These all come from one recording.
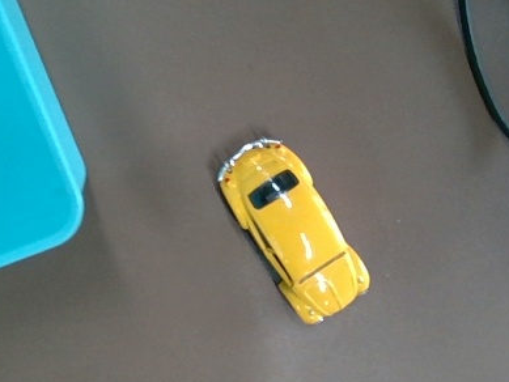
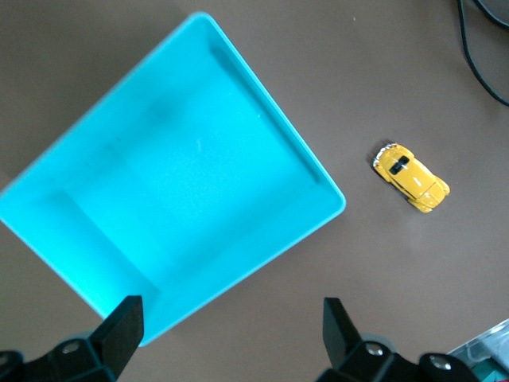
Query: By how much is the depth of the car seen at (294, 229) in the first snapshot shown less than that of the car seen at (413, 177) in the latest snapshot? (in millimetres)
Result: 123 millimetres
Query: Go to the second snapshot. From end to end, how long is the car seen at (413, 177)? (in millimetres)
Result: Approximately 105 millimetres
